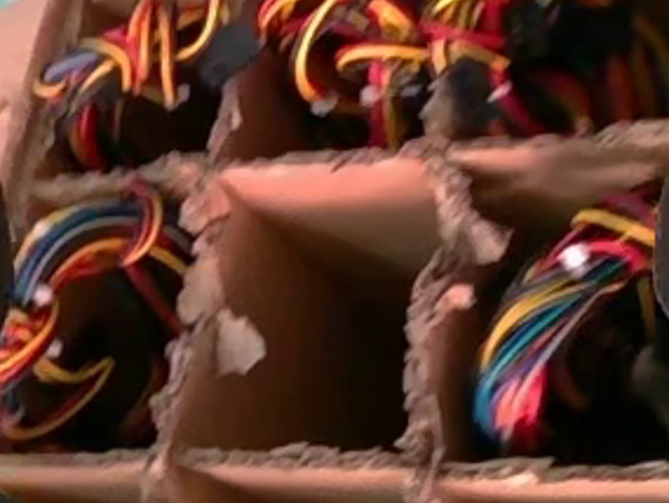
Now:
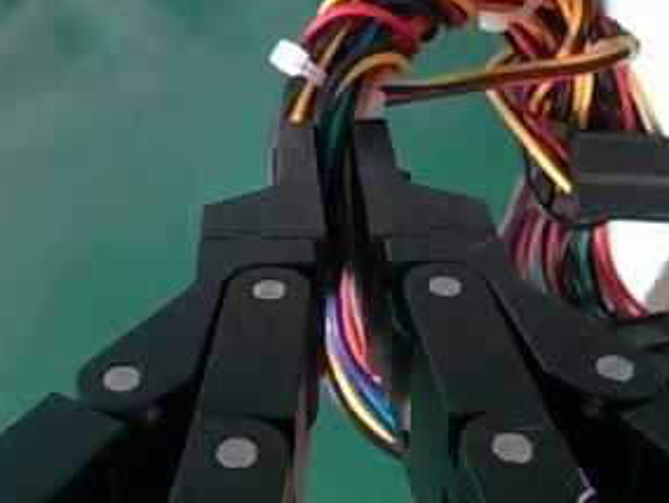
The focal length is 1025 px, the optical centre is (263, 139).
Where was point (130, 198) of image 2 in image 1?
out of view
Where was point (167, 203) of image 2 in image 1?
out of view
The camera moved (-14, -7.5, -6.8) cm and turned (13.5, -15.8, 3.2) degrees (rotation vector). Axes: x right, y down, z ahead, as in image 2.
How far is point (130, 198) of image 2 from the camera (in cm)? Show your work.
In image 1: out of view, so can't triangulate
Estimated depth: about 305.8 cm
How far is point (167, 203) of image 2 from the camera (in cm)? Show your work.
In image 1: out of view, so can't triangulate
Estimated depth: about 289.7 cm
